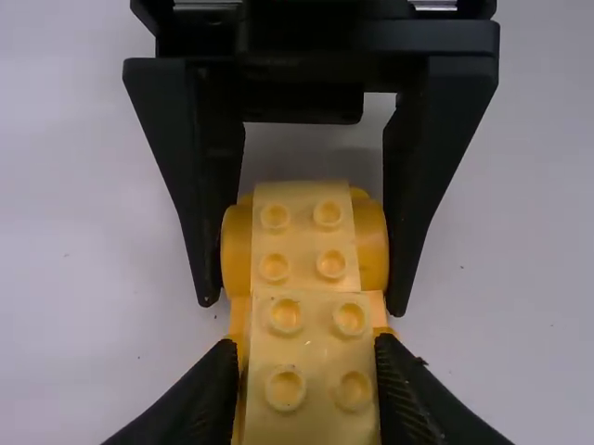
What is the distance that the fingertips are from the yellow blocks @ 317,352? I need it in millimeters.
4 mm
